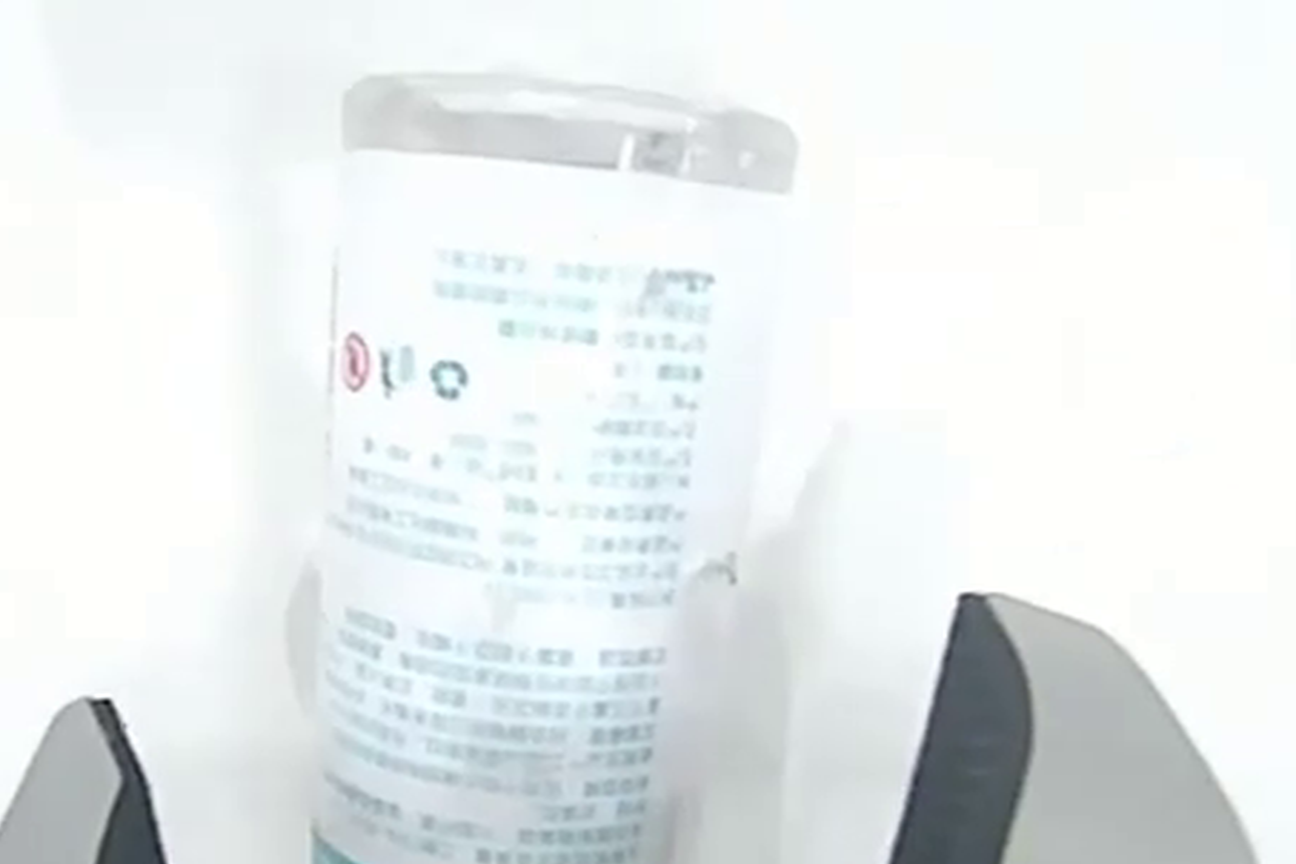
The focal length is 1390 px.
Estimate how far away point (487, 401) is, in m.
0.11
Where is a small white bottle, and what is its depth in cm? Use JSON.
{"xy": [556, 264], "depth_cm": 10.8}
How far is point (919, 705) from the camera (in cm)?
15.6
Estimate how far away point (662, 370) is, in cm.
11.2
